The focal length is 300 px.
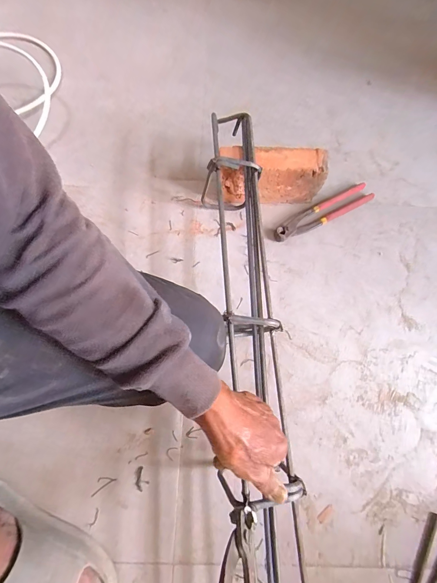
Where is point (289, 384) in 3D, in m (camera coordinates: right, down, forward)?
(0.118, 0.153, 0.501)

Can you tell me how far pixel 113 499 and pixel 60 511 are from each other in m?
0.073

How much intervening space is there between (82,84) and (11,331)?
664 mm

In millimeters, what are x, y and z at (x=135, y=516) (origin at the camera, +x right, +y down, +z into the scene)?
(-119, 323, 436)

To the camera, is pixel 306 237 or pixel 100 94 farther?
pixel 100 94

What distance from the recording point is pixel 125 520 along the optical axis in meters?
0.435

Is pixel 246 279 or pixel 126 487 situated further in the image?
pixel 246 279

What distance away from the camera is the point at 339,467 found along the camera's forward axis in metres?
0.464

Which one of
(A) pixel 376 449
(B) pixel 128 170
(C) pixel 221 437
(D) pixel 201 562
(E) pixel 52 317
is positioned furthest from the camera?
(B) pixel 128 170

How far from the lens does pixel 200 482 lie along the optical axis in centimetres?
45.4

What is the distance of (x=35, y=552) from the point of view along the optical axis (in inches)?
14.66

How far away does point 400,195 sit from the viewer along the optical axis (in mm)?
627

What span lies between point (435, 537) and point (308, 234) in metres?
0.506

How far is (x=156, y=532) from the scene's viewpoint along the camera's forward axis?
17.00 inches

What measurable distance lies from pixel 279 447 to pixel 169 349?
15.7 centimetres

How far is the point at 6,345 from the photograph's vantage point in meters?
0.258

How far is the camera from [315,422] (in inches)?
18.98

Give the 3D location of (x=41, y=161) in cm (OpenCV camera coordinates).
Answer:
(-12.9, -9.5, 22.2)

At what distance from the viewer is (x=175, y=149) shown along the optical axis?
25.48 inches

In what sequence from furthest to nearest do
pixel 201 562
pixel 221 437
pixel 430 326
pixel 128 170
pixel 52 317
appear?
pixel 128 170
pixel 430 326
pixel 201 562
pixel 221 437
pixel 52 317

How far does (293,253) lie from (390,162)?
320 mm

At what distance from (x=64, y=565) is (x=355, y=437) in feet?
1.419

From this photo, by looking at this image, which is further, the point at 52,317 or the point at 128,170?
the point at 128,170
